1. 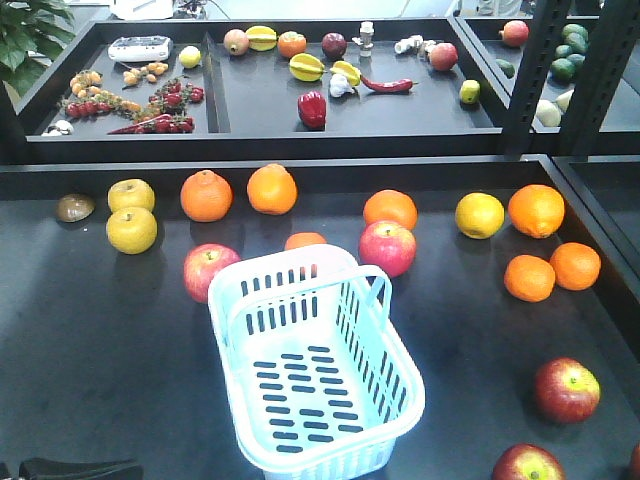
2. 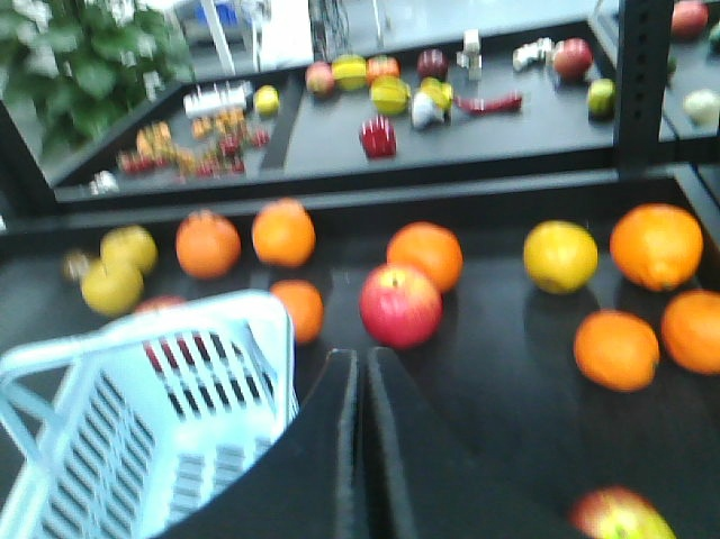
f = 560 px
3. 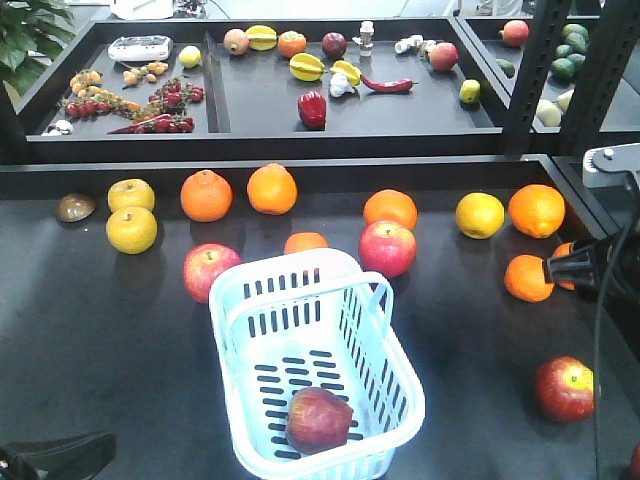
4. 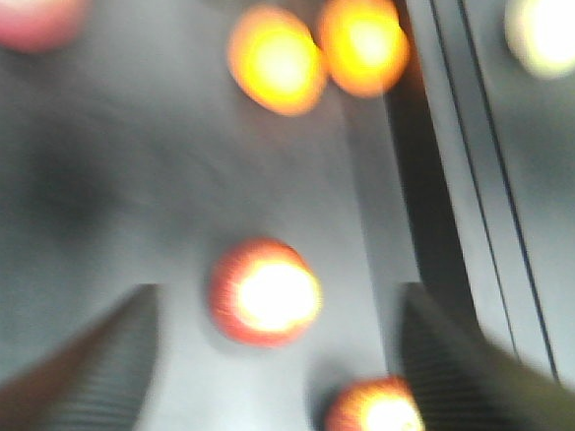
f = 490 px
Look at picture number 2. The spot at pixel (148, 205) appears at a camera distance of 105.6cm.
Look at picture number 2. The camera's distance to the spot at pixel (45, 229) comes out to 98.2cm.
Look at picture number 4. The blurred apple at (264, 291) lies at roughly 33.0cm from the camera.
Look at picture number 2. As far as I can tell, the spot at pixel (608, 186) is 76.2cm from the camera.
